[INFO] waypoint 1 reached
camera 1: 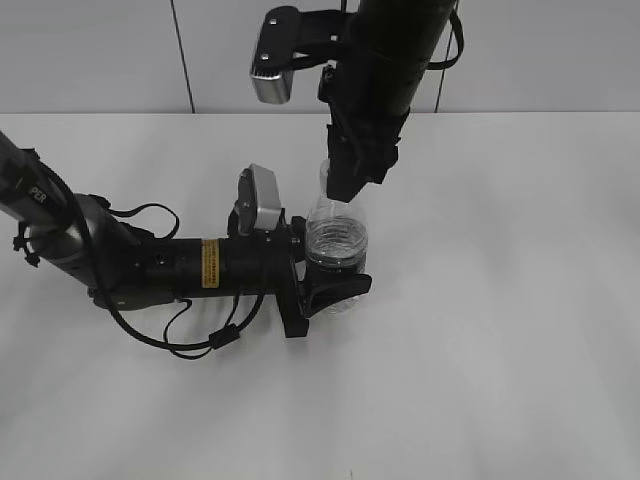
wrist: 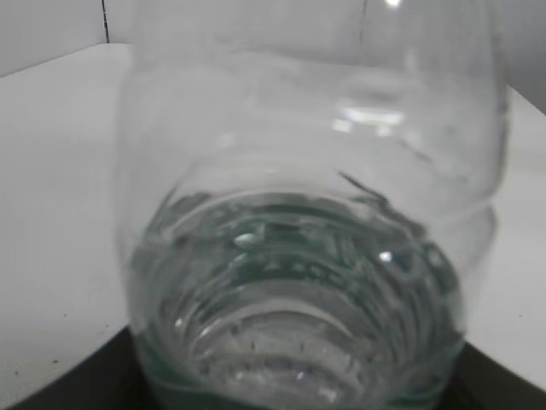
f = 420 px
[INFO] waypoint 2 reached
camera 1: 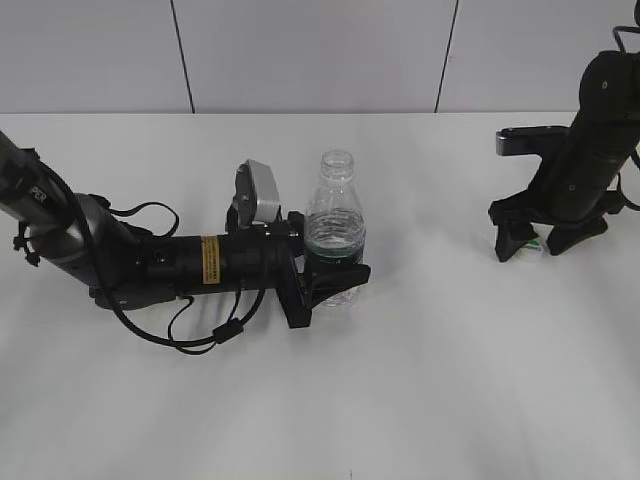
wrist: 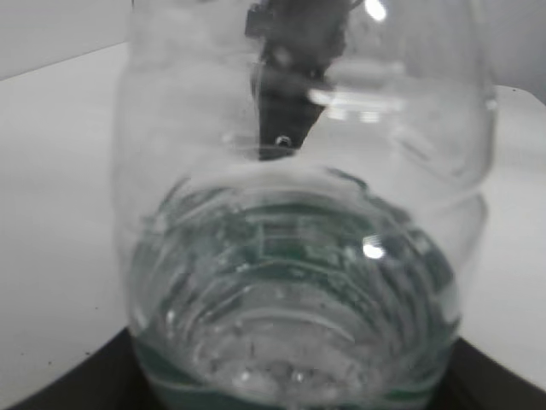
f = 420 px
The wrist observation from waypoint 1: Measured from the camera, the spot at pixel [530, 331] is 18.7 centimetres away.
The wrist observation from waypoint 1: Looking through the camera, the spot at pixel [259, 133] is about 36.1 centimetres away.
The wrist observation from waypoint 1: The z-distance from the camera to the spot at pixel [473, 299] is 20.2 centimetres.
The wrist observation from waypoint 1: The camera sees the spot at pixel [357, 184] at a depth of 29.6 centimetres.
